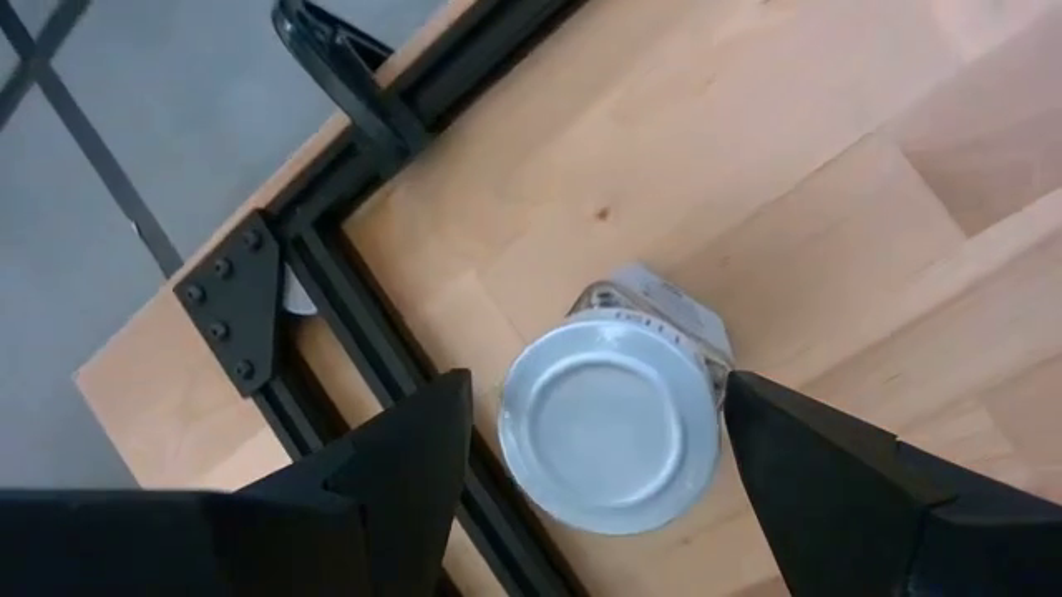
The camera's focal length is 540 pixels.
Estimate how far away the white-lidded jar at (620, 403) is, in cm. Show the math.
Physical span ≈ 4.5 cm
Opposite edges: (549, 332), (706, 489)
Span in the image = √((706 − 549)² + (489 − 332)²) = 222 px
Depth = focal length × physical span / span in the image = 540 × 4.5 / 222 = 10.9 cm
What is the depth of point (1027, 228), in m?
0.172
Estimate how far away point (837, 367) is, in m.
0.194
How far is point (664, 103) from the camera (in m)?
0.199
